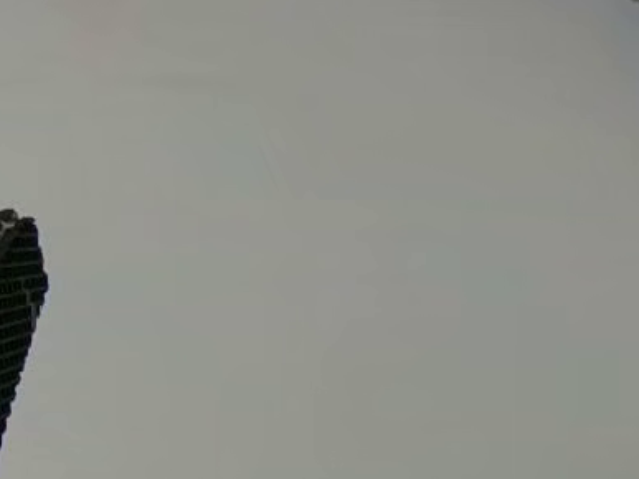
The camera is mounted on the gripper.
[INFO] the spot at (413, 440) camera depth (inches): 11.3
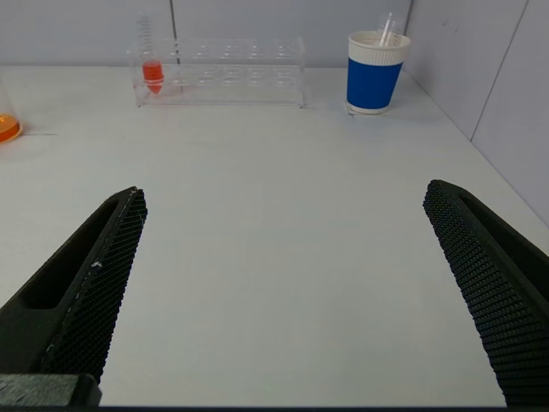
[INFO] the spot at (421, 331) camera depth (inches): 9.9
